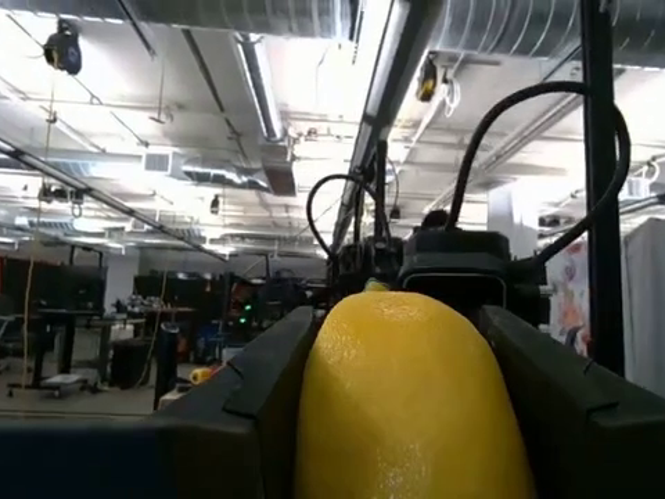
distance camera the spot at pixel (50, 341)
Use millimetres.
Roughly 5453 mm from the viewpoint.
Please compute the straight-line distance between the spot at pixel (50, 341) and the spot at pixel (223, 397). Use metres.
Around 6.419 m, point to point.
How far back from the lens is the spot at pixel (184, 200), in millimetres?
Looks like 5931 mm.
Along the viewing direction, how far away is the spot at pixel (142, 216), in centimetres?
581.4 cm from the camera.
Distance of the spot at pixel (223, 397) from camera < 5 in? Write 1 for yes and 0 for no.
1
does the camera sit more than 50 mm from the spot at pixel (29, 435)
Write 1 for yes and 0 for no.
0
